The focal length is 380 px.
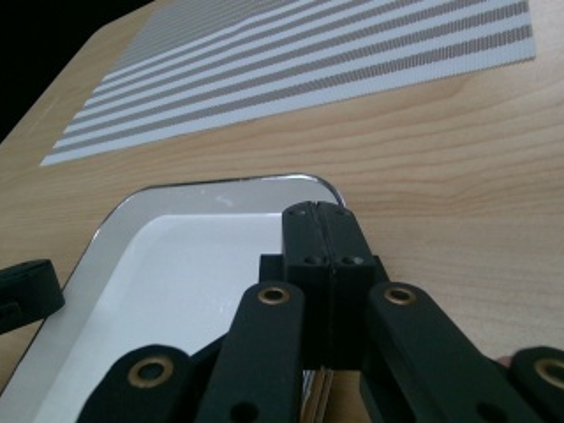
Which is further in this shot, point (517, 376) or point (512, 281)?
point (512, 281)

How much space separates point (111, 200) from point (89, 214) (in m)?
0.023

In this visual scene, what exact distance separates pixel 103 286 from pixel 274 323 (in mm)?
176

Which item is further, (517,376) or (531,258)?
(531,258)

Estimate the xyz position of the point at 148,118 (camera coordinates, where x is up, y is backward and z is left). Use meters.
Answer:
(0.084, -0.345, 0.120)

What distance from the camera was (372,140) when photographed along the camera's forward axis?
19.8 centimetres

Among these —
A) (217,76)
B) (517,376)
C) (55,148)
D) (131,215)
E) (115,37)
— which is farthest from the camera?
(115,37)

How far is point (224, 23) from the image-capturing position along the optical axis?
392 millimetres

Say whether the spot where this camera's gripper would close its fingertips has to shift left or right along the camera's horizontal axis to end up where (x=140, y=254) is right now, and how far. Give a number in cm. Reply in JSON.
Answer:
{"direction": "left", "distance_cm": 8.9}

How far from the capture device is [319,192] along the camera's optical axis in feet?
0.551

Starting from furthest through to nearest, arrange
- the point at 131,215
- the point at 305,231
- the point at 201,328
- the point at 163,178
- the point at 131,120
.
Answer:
the point at 131,120 → the point at 163,178 → the point at 131,215 → the point at 201,328 → the point at 305,231

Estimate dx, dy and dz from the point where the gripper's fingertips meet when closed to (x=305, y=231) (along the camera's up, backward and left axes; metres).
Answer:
(0.002, 0.019, 0.003)

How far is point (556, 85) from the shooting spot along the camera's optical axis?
16.4 cm

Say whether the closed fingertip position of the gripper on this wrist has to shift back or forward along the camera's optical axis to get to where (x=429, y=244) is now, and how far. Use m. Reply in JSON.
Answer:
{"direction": "forward", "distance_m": 0.039}

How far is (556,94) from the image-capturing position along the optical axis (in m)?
0.162

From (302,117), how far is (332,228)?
15.7cm

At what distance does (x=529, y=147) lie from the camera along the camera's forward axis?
0.154 m

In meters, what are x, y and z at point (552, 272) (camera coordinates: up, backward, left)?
(-0.020, -0.125, -0.089)

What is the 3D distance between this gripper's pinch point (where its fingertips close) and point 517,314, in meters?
0.073

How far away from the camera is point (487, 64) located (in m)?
0.190

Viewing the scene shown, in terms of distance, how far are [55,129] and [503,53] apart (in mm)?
468

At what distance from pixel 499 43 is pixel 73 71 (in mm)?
587

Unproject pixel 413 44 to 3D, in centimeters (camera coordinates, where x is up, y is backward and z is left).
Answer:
(9.9, -22.6, -7.8)

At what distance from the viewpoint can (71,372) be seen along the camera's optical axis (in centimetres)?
18.6

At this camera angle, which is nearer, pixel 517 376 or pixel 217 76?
pixel 517 376

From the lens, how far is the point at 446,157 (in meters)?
0.170
